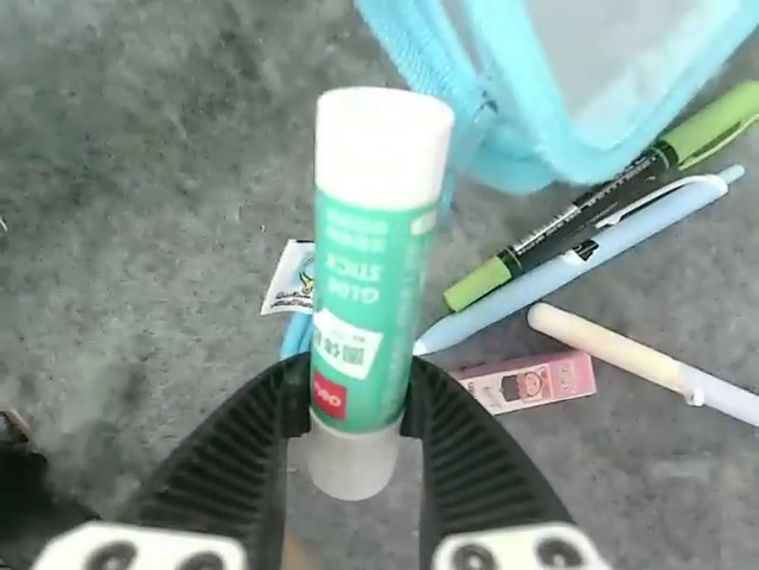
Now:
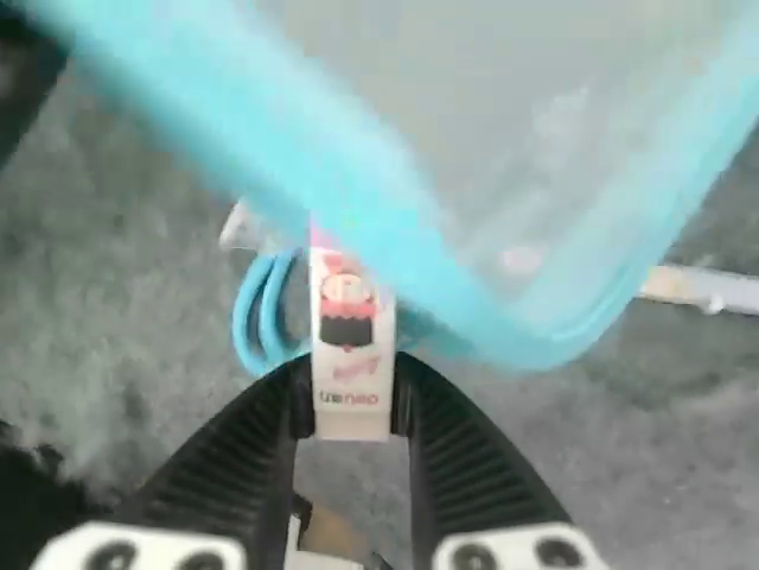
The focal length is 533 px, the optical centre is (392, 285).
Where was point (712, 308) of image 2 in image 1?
[695, 400]
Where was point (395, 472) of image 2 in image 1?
[382, 512]
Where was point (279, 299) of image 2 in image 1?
hidden
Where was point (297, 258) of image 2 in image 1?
hidden
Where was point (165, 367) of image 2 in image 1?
[191, 349]
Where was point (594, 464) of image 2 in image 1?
hidden
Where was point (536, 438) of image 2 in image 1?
hidden
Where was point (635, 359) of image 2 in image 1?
[624, 437]
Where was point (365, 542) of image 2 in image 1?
out of view
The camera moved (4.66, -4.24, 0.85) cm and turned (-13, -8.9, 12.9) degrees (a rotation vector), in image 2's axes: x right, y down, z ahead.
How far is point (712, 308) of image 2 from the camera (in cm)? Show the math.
Same point in image 1: (695, 400)
Lens distortion: small
Corrected for the turn = (695, 400) rotated by (13, 8.9, -12.9) degrees = (819, 197)
Disparity in y = 197 - 308 = -111 px
Pixels from centre = 197 - 285 = -88 px
Depth = (focal length * move down - pixels from centre * move ahead) / disparity = (533 * (-4.24) - (-88) * 0.85) / (-111) = (-2259.92 - (-74.8)) / (-111) = -2185.12 / (-111) = 19.7 cm
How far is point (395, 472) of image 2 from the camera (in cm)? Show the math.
Same point in image 1: (382, 512)
Lens distortion: small
Corrected for the turn = (382, 512) rotated by (13, 8.9, -12.9) degrees = (498, 370)
Disparity in x = 498 - 395 = 103 px
Pixels from centre = 498 - 392 = 106 px
Depth = (focal length * move right - pixels from centre * move ahead) / disparity = (533 * 4.66 - 106 * 0.85) / 103 = (2483.78 - 90.1) / 103 = 2393.68 / 103 = 23.2 cm
